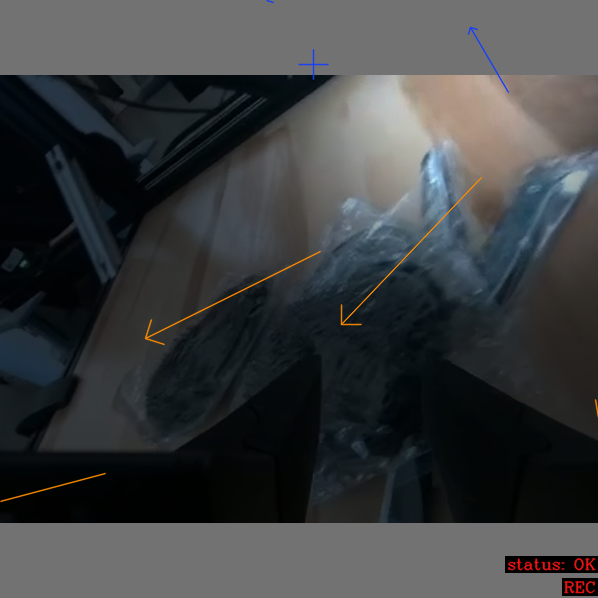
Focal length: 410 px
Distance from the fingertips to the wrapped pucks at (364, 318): 41 millimetres.
